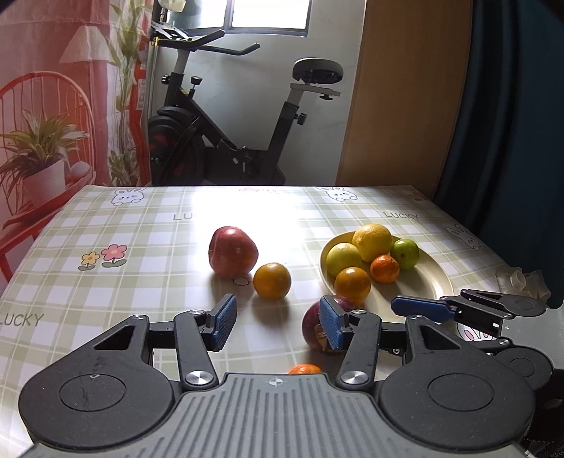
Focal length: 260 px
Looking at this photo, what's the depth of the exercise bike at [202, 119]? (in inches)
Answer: The camera is 41.5 in from the exercise bike at [202, 119].
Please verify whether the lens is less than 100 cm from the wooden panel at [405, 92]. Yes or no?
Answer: Yes
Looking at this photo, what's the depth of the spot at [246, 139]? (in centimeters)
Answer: Estimated at 132.4 cm.
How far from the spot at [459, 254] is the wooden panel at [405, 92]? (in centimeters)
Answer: Roughly 44.0 cm in a straight line.
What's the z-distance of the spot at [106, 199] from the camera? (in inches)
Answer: Looks like 17.3 in.
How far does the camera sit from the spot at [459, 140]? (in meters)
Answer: 0.548 m.
